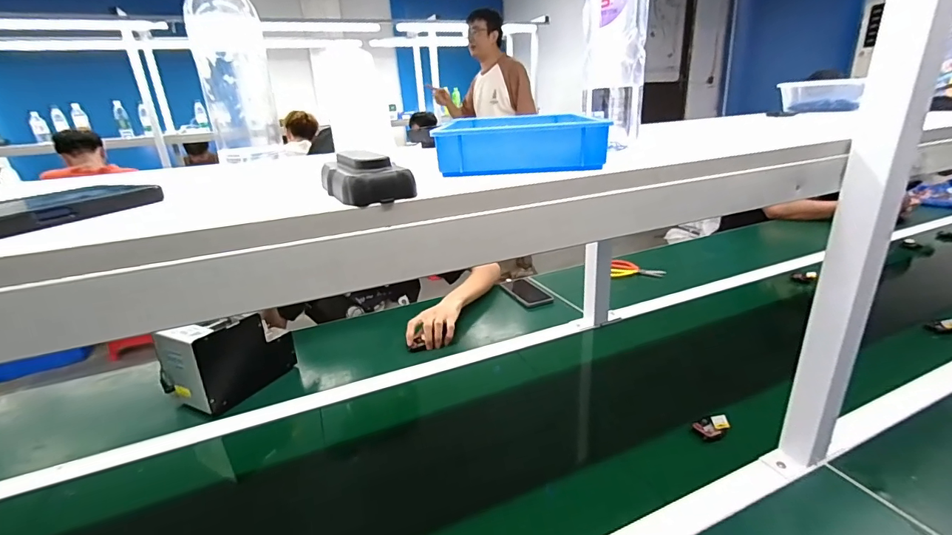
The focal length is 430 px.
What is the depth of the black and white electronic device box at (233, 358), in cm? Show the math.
Edge pixels: (160, 380), (295, 352)
Actual size ≈ 25.0 cm
Size in the image = √((295 − 160)² + (380 − 352)²) = 138 px
Distance = focal length × actual size ÷ size in the image = 430 × 25.0 ÷ 138 = 77.9 cm
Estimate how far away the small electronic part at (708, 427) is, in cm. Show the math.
Edge pixels: (695, 432), (726, 416)
Actual size ≈ 5.2 cm
Size in the image = √((726 − 695)² + (432 − 416)²) = 35 px
Distance = focal length × actual size ÷ size in the image = 430 × 5.2 ÷ 35 = 63.9 cm
